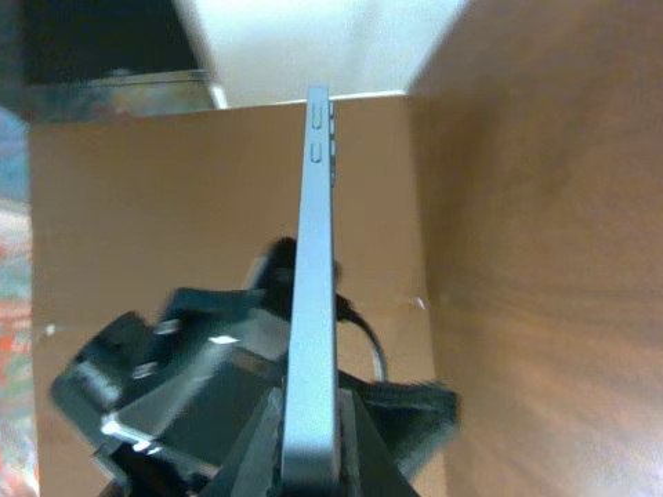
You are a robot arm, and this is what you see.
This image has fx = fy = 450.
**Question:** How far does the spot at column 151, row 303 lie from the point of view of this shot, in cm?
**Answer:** about 85.8cm

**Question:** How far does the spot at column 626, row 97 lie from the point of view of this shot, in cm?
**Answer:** about 35.3cm

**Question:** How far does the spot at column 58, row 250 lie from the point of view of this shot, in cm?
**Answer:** about 86.7cm

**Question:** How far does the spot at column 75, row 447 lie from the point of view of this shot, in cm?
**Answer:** about 80.0cm

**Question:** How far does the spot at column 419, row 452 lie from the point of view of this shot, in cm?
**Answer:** about 18.1cm

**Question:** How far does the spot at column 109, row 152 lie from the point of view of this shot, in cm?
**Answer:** about 88.7cm

